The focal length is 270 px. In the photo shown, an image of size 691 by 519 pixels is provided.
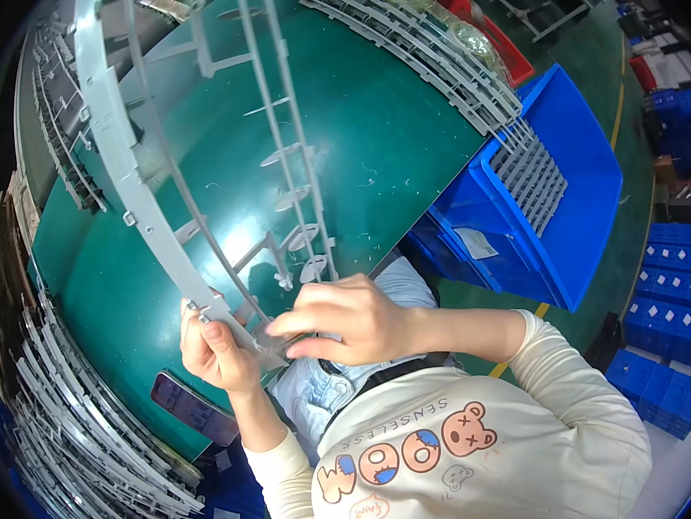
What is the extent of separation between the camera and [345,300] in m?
0.192

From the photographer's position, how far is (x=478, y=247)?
2.008 ft

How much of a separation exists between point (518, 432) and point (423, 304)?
11.41 inches

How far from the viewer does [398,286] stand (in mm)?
428

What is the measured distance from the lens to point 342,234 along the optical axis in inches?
14.05

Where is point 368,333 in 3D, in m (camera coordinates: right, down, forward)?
(0.017, 0.054, 0.188)

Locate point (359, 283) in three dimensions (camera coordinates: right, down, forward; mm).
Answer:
(11, 20, 214)

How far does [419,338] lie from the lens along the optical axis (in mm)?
232

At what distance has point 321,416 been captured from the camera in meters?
0.306

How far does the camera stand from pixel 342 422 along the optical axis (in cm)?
28.0

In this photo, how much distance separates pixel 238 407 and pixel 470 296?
1417mm

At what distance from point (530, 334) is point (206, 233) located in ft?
1.152

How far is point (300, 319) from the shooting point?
0.597 ft

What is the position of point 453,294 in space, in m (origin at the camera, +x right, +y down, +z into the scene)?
(0.581, 0.186, 1.341)

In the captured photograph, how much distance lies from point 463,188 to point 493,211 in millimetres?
75

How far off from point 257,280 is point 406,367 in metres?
0.228

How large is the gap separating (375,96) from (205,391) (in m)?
0.527

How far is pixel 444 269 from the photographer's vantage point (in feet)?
3.073
